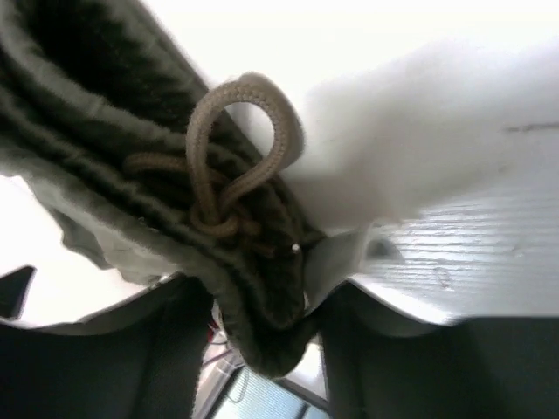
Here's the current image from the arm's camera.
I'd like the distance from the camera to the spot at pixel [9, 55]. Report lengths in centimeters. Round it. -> about 9 centimeters
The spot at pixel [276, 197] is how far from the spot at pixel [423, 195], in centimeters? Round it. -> about 4 centimeters
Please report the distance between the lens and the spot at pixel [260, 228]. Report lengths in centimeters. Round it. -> about 11 centimeters
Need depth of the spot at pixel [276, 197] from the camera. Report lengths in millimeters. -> about 106 millimeters
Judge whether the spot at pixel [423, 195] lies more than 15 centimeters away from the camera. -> nope
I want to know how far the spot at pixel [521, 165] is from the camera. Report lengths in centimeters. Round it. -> about 7 centimeters
